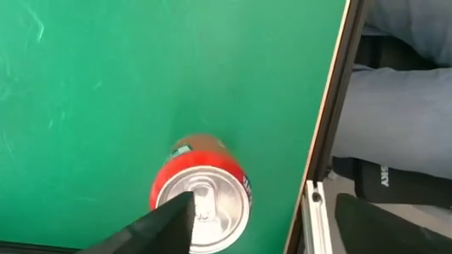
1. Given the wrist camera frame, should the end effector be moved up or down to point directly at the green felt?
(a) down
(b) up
b
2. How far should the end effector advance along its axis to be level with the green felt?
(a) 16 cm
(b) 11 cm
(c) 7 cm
a
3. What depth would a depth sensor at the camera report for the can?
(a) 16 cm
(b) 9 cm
a
